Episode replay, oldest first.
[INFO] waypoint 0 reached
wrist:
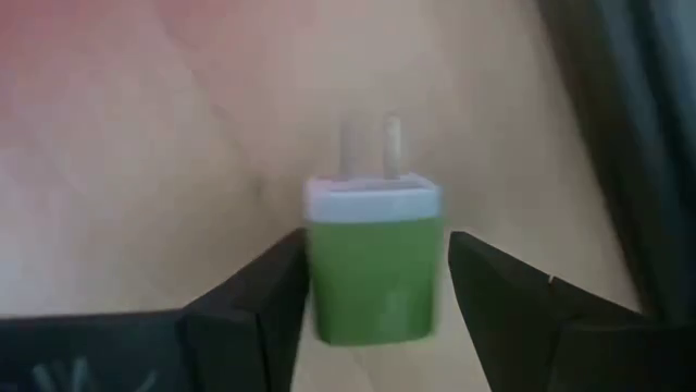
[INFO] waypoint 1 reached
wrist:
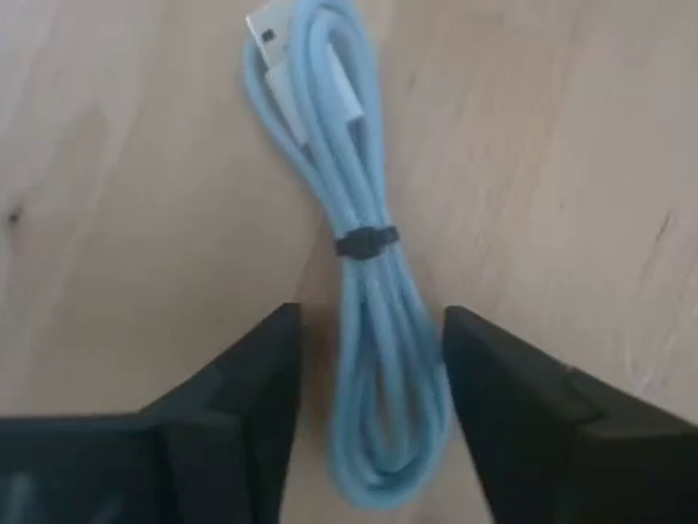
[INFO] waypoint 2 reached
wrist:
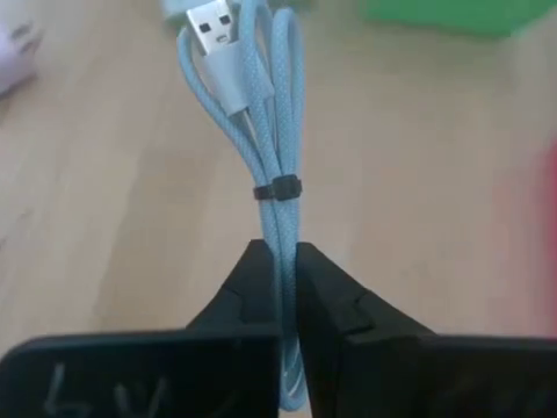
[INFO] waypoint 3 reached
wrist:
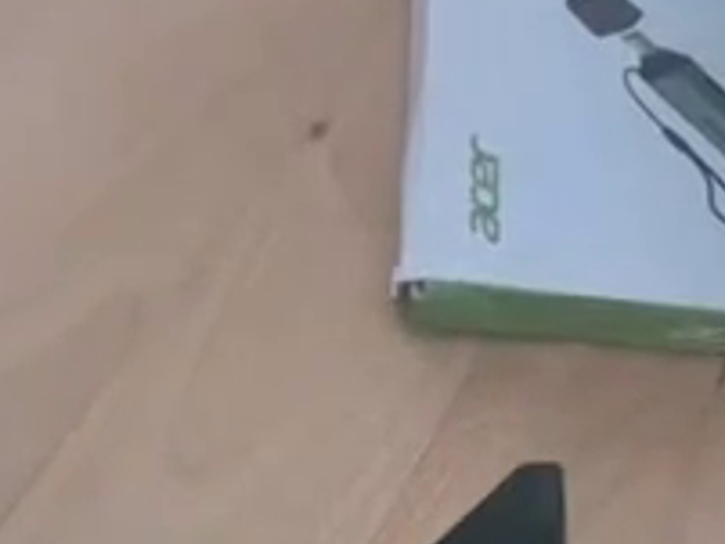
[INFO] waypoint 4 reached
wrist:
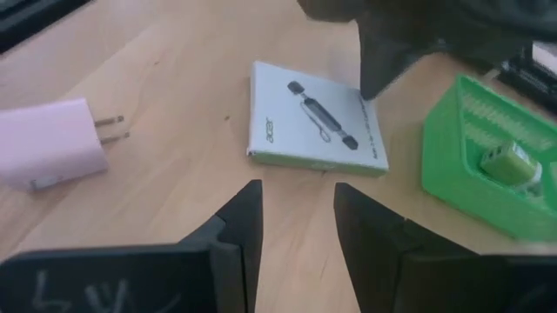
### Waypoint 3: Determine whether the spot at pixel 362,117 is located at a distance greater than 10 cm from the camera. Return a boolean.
True

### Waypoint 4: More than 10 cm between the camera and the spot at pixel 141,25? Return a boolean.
True

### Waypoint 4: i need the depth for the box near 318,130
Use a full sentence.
The z-distance from the camera to the box near 318,130 is 22 cm.

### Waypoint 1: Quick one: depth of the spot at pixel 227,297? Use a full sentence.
In camera coordinates, the spot at pixel 227,297 has a depth of 10 cm.

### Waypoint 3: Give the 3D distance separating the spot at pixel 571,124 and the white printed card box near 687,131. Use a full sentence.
The real-world distance between the spot at pixel 571,124 and the white printed card box near 687,131 is approximately 2 cm.

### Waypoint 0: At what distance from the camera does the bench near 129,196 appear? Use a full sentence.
The camera is separated from the bench near 129,196 by 10 cm.

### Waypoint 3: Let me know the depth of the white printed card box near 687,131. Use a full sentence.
The distance from the camera to the white printed card box near 687,131 is 21 cm.

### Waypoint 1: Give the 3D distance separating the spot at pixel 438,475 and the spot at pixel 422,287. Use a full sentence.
As the crow flies, the spot at pixel 438,475 to the spot at pixel 422,287 is 5 cm.

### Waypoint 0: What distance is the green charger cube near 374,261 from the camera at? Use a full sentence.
The green charger cube near 374,261 has a depth from the camera of 9 cm.

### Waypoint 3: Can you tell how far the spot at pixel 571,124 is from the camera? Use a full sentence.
The spot at pixel 571,124 is at a depth of 21 cm.

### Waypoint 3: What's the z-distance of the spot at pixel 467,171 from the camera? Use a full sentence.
The spot at pixel 467,171 sits 20 cm from the camera.

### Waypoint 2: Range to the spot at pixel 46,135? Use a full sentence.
The spot at pixel 46,135 has a depth from the camera of 23 cm.

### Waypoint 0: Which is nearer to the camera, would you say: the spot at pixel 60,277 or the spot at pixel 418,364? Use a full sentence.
Comparing the spot at pixel 60,277 with the spot at pixel 418,364, the nearer to the camera is the spot at pixel 60,277.

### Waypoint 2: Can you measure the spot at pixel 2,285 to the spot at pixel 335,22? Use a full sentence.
The straight-line distance between the spot at pixel 2,285 and the spot at pixel 335,22 is 29 cm.

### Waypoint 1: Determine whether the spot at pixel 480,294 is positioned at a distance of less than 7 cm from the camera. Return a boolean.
False

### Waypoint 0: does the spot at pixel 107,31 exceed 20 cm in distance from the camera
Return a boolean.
False

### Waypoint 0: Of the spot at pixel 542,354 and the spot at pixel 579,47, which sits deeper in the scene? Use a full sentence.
Depth comparison of the spot at pixel 542,354 and the spot at pixel 579,47: the farther is the spot at pixel 579,47.

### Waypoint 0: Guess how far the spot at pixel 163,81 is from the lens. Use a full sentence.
The distance from the camera to the spot at pixel 163,81 comes out to 10 cm.

